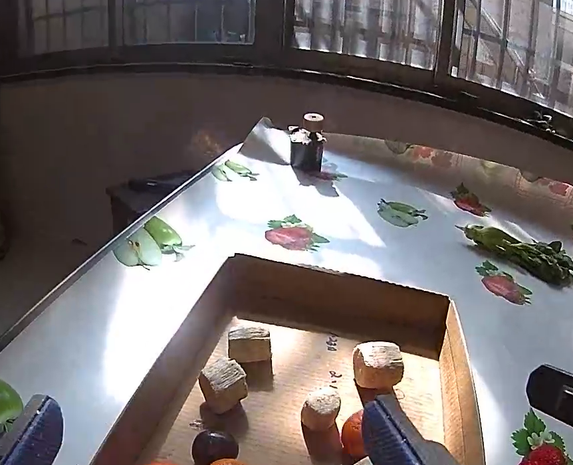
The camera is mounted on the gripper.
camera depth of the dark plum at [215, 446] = 20 cm
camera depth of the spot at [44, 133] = 155 cm
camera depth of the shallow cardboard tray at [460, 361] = 28 cm
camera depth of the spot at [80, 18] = 154 cm
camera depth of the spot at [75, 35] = 157 cm
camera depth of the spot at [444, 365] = 30 cm
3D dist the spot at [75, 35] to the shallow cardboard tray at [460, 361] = 198 cm
